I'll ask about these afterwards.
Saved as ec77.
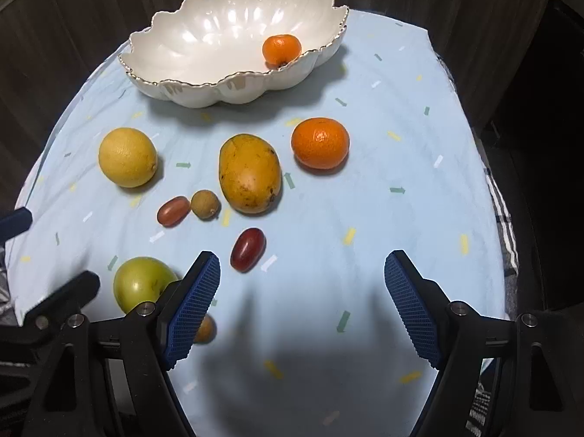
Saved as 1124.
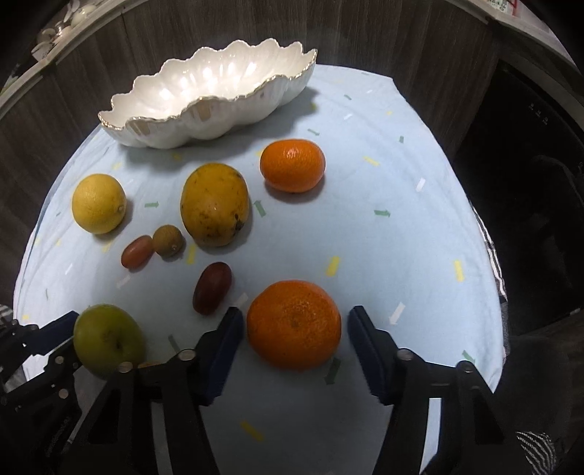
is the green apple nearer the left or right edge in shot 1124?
left
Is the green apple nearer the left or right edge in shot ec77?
left
